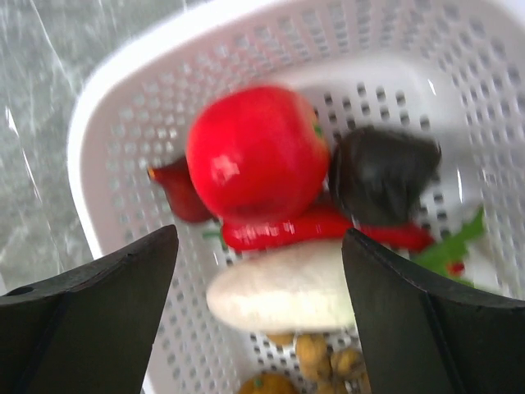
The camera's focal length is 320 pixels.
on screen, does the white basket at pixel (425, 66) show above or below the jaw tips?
above

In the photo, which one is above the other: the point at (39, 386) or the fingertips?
the fingertips

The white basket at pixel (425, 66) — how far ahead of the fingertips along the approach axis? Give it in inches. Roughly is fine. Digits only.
4

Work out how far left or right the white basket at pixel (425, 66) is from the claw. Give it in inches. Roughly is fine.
right by 4

